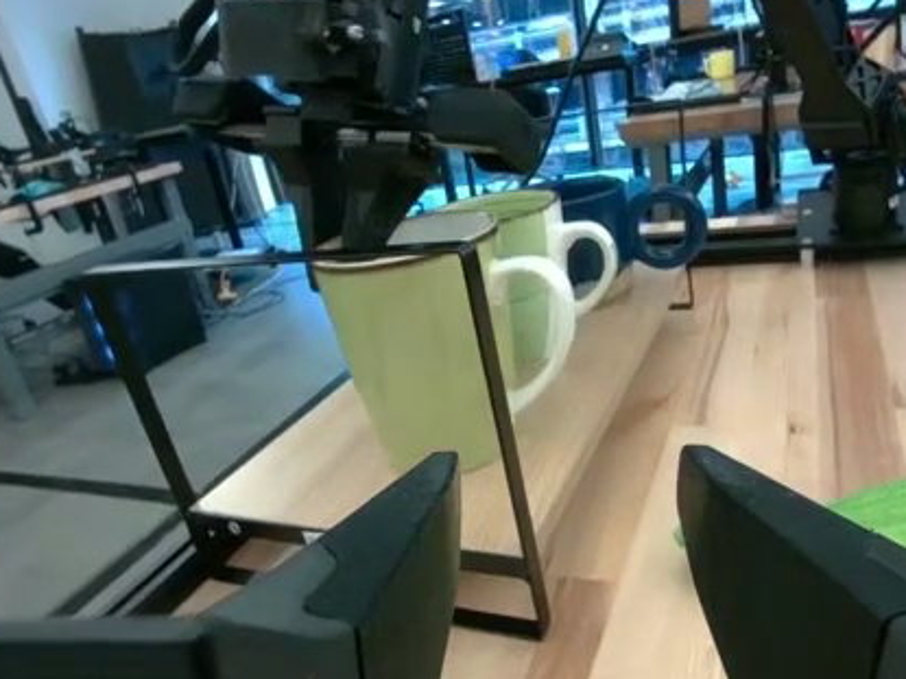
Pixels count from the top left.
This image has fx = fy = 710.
To bring the tool in line with the light green mug seen at (394, 298), nudge it left.
Along the tool axis, the light green mug seen at (394, 298) sits beyond the tool tip by 8.3 inches.
